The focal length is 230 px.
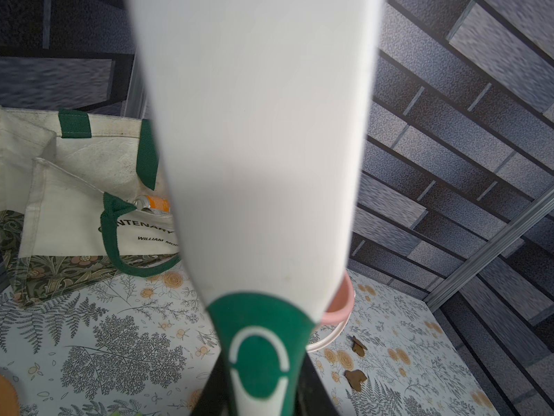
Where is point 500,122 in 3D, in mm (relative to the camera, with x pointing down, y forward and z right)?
(-223, 694, 614)

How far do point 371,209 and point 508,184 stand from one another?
1.374 feet

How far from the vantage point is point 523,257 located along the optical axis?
80.1cm

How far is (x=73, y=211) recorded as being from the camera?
0.27 metres

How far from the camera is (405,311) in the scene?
82.1 centimetres

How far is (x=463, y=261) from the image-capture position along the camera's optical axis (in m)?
0.92

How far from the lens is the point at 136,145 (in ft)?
1.32

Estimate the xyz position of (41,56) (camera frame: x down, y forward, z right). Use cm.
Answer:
(-18.6, 28.3, -31.1)

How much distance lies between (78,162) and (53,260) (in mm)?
136

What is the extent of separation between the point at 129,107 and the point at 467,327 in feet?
4.05

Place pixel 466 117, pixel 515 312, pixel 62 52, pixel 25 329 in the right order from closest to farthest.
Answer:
pixel 25 329 → pixel 62 52 → pixel 466 117 → pixel 515 312

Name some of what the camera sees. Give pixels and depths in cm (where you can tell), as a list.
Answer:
- brush (254, 143)
- tote bag (67, 217): 27.3 cm

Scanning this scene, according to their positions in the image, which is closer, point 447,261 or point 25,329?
point 25,329

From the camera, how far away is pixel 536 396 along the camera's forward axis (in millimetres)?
671

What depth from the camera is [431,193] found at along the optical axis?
0.78 m

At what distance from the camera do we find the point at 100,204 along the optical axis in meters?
0.28

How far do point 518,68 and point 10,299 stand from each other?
1.13 meters

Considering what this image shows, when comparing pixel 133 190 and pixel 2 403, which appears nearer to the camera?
pixel 2 403
